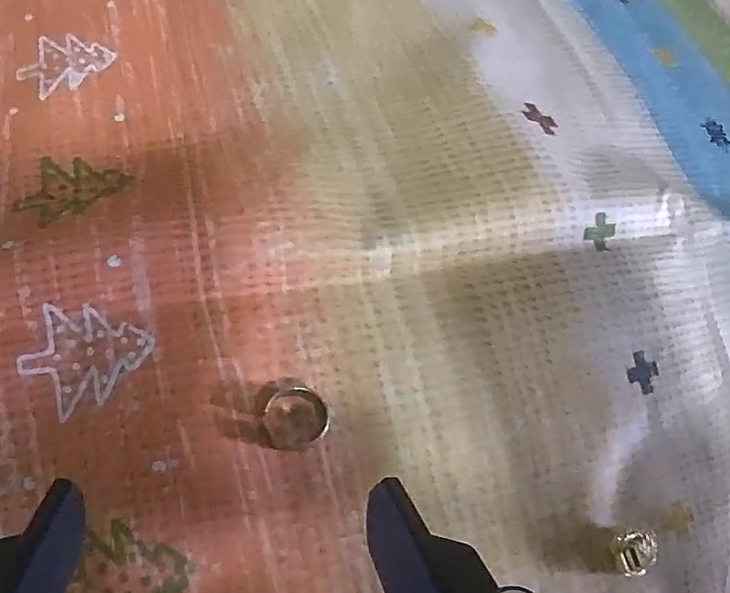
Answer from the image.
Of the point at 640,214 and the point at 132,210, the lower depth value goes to the point at 132,210.
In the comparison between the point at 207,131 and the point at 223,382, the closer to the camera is the point at 223,382.
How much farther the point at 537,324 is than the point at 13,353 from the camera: 47 mm.
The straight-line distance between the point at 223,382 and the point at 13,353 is 65 mm.
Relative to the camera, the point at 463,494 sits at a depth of 166 mm.
